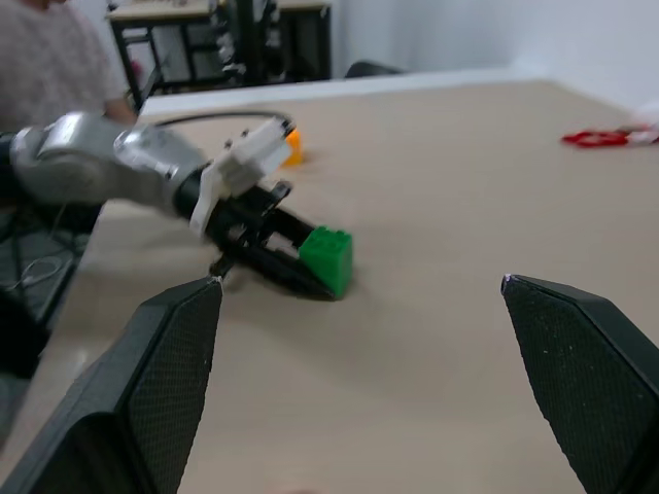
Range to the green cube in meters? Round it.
About 0.30 meters

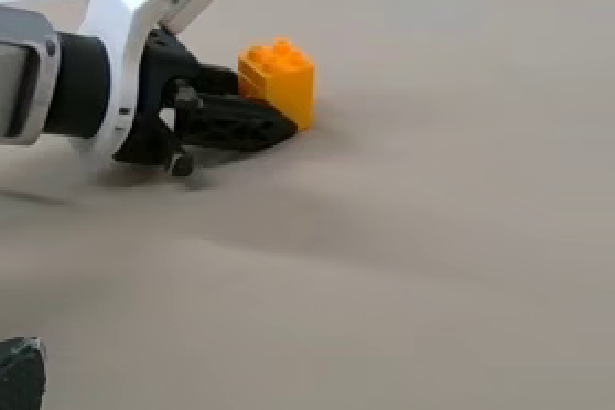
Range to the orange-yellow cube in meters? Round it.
About 0.46 meters

